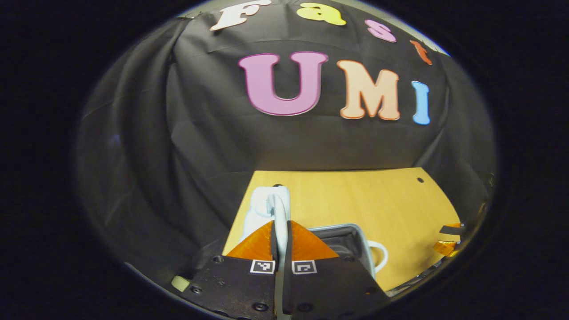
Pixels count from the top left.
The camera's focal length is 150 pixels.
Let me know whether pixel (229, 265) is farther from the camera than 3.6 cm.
yes
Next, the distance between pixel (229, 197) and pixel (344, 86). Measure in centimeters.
It comes to 90.4 cm.
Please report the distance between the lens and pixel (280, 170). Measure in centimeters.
73.7 cm or so.
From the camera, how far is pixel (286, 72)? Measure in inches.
About 16.9 in from the camera.
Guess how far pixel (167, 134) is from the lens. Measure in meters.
Close to 0.527 m.
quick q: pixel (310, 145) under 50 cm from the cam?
no
